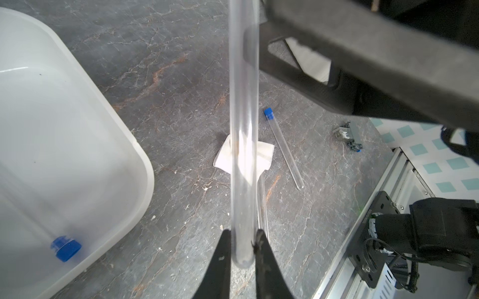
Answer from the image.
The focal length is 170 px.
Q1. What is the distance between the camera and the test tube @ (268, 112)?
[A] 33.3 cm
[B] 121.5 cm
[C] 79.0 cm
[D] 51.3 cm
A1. [A]

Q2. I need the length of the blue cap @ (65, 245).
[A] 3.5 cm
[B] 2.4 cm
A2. [B]

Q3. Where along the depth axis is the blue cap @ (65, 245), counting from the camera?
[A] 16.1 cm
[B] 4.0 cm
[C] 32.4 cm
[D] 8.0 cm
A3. [A]

